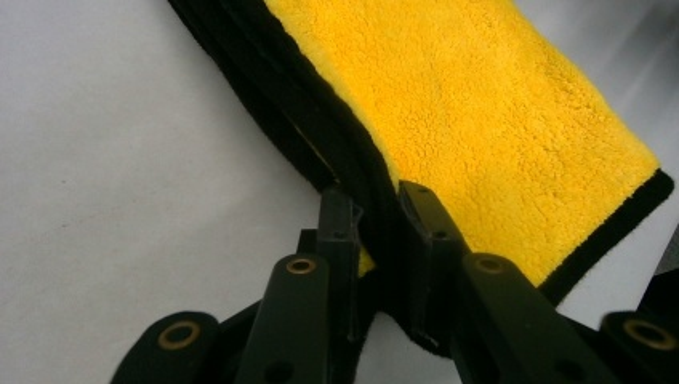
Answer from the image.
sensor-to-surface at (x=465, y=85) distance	0.149m
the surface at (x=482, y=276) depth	0.064m
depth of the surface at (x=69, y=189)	0.113m
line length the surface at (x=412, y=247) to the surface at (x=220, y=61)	0.104m
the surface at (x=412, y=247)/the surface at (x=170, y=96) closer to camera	the surface at (x=412, y=247)
